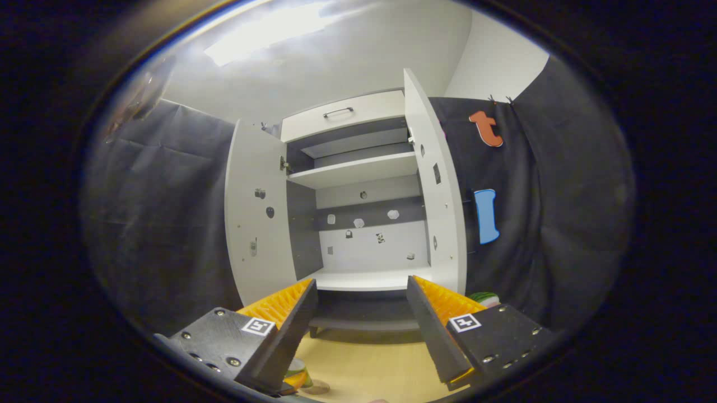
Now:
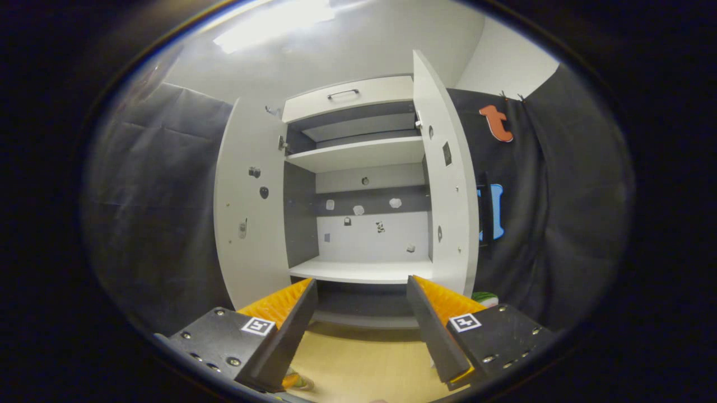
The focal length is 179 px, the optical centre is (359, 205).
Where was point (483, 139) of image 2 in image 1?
[474, 146]
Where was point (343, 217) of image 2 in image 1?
[344, 230]
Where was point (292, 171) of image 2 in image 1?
[293, 189]
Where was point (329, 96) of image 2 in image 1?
[325, 115]
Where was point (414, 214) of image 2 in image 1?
[412, 224]
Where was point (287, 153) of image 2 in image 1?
[288, 172]
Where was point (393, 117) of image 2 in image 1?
[387, 132]
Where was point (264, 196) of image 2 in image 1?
[270, 215]
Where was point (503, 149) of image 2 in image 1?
[494, 153]
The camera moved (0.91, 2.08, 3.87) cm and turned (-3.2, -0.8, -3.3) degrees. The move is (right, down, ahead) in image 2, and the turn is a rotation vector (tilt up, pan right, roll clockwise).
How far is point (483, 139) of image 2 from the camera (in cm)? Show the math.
Match in image 1: (474, 146)
Lens distortion: too large to triangulate
Depth by eye: about 69.9 cm
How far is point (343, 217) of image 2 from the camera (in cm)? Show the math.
Match in image 1: (344, 230)
Lens distortion: small
Without the rotation = (344, 230) rotated by (3.2, 0.8, 3.3) degrees = (345, 219)
Disparity in x = 345 - 343 = 2 px, too small to triangulate
Depth by eye: about 79.7 cm
